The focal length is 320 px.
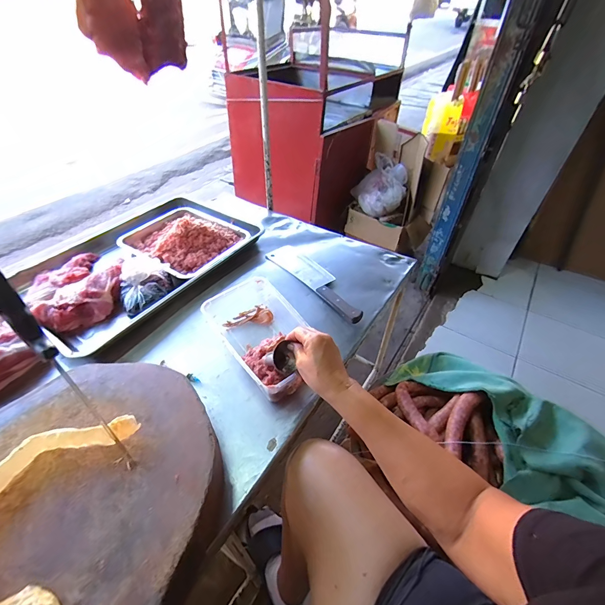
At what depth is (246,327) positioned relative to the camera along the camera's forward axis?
69.5 cm

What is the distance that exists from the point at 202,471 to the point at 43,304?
52.2 centimetres

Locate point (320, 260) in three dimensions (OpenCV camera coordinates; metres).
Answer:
(0.050, -0.118, 0.893)

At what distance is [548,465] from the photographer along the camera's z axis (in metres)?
0.560

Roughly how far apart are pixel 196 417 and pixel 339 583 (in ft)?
0.981

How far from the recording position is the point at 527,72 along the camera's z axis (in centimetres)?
103.6

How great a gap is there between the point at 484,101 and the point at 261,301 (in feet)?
3.847

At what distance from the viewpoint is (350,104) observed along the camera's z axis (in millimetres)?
1846

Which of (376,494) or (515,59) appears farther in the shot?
(515,59)

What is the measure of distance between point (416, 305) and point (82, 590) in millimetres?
1792

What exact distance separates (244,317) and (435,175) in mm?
1365

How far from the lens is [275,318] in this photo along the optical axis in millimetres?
718

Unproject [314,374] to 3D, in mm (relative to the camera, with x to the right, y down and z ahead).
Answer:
(18, 105, 464)

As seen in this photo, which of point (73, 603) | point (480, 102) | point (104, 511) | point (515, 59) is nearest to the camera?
point (73, 603)

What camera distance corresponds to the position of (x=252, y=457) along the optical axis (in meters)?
0.519

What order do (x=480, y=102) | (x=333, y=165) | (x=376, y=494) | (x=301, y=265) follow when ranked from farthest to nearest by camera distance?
(x=333, y=165), (x=480, y=102), (x=301, y=265), (x=376, y=494)

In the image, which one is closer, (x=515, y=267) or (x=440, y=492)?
(x=440, y=492)

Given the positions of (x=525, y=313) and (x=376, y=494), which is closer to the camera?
(x=376, y=494)

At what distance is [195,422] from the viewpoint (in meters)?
0.459

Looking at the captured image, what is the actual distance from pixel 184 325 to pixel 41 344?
40.5 cm

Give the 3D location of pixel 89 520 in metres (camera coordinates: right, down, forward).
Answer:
(-0.249, 0.255, 0.372)

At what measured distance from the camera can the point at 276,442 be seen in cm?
53.4

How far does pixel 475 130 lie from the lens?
4.082 ft
